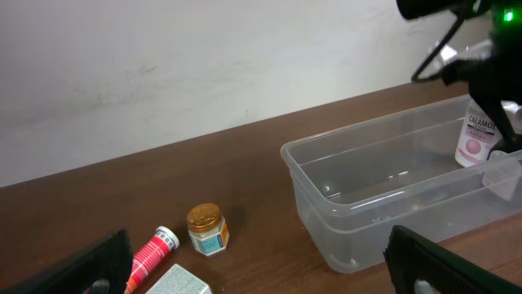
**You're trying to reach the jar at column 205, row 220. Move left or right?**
left

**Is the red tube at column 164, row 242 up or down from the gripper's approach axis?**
down

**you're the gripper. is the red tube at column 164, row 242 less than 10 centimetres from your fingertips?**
no

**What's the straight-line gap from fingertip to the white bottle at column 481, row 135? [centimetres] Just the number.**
38.4

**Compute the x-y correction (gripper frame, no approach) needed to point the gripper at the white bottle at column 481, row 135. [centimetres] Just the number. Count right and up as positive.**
[28.8, -6.5]

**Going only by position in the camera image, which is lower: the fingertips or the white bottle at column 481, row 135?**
the fingertips

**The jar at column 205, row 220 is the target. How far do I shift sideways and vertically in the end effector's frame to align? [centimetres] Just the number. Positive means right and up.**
[-6.2, -13.0]

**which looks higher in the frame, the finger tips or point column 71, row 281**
the finger tips

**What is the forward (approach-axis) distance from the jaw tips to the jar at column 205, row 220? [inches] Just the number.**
6.3

